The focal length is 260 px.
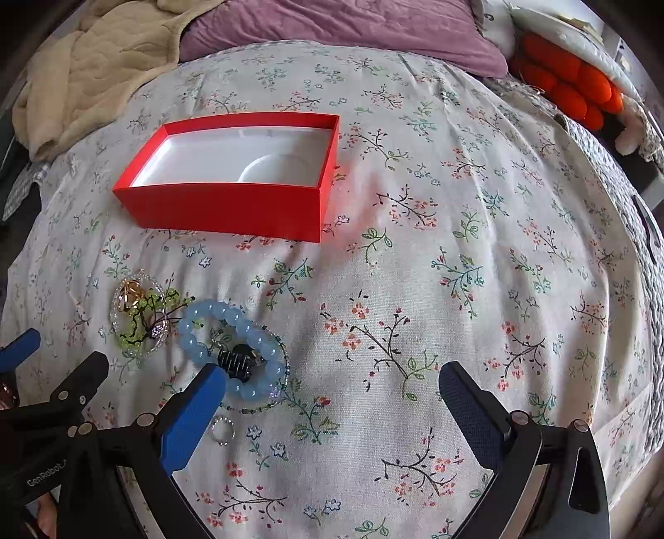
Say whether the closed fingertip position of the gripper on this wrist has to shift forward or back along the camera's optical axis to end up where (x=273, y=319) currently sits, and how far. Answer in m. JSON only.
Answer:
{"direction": "forward", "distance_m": 0.033}

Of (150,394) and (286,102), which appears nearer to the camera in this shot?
(150,394)

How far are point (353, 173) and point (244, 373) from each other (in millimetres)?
187

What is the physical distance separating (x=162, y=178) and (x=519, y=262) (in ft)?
1.059

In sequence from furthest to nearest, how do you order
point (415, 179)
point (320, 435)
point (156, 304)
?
point (415, 179)
point (156, 304)
point (320, 435)

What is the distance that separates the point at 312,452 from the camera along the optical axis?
0.418ft

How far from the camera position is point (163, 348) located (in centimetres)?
15.0

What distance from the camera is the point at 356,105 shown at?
0.853 ft

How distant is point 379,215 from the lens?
0.196m

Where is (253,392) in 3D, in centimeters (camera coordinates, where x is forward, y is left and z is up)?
(14.4, 4.9, -6.2)

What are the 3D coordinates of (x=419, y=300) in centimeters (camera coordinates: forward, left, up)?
(16.8, -5.9, -0.6)

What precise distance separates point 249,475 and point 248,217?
0.171 meters

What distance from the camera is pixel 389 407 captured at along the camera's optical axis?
0.140 m

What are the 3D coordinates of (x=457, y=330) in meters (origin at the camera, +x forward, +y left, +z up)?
(0.161, -0.085, -0.027)

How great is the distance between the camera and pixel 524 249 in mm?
190

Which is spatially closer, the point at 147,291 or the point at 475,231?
the point at 147,291

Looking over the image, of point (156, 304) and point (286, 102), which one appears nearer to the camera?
point (156, 304)

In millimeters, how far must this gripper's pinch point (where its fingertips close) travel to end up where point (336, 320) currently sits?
36

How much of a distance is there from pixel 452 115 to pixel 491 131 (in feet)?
0.210

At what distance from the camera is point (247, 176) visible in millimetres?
169

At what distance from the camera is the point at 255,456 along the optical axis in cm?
12.7

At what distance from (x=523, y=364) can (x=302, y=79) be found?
411 mm

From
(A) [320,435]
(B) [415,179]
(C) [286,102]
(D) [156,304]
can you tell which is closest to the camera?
(A) [320,435]

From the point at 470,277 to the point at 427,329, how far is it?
5.7cm

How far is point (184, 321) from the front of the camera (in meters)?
0.157

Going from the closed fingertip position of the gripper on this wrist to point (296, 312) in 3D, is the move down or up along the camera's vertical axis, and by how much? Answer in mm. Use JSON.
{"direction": "up", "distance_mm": 23}

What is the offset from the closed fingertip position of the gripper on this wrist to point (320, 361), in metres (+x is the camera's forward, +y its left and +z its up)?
(0.023, 0.009, -0.006)
